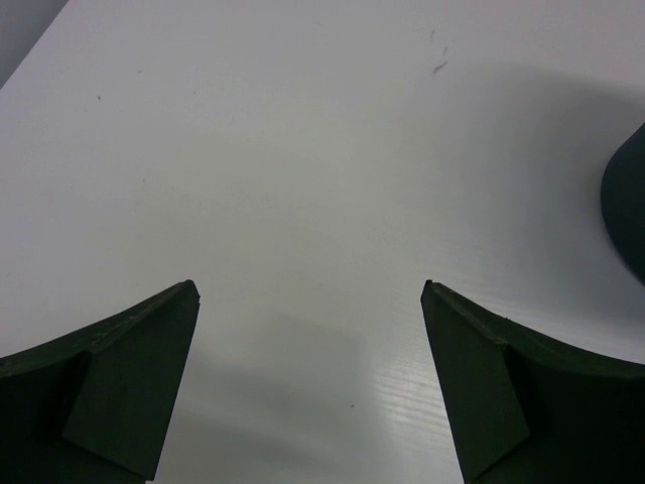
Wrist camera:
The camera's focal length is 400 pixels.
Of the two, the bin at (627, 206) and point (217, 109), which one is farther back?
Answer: point (217, 109)
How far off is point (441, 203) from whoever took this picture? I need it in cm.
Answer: ~28 centimeters
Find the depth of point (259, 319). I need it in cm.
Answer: ~25 centimeters
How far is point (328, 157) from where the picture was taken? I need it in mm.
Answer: ~299 millimeters
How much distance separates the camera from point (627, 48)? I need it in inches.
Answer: ~13 inches
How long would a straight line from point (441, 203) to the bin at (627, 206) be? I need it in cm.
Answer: ~12 centimeters
